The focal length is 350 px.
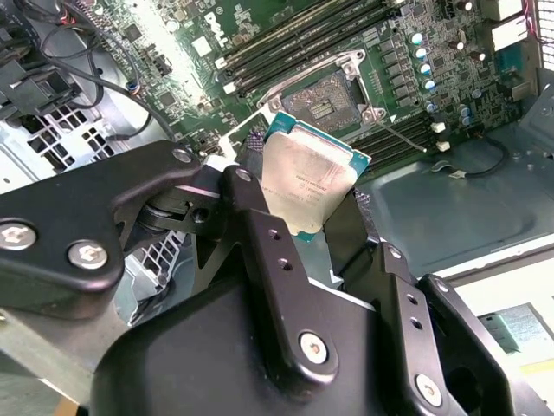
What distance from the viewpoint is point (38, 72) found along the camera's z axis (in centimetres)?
24.0

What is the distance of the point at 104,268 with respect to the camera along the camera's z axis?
0.205 ft

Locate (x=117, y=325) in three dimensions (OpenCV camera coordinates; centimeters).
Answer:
(-3.0, 2.3, 6.5)

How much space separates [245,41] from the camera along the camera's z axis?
0.934 ft

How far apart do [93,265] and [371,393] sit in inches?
2.34

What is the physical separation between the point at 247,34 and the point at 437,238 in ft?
0.725

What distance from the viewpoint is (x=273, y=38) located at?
0.925 feet

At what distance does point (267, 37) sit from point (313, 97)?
6.4 centimetres

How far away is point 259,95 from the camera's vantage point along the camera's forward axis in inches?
12.21

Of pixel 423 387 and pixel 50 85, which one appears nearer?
pixel 423 387

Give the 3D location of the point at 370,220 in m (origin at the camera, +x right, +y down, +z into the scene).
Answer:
(0.038, 0.006, 0.136)

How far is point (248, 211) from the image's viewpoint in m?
0.092

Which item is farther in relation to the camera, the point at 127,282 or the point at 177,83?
the point at 127,282

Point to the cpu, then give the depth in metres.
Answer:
[305,181], 0.143 metres

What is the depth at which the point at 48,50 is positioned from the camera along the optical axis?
0.920 feet

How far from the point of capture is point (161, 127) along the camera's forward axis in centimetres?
34.3

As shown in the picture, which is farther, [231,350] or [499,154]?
[499,154]

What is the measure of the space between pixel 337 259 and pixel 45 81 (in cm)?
24.5

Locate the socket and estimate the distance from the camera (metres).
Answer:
(325, 102), 0.310 metres
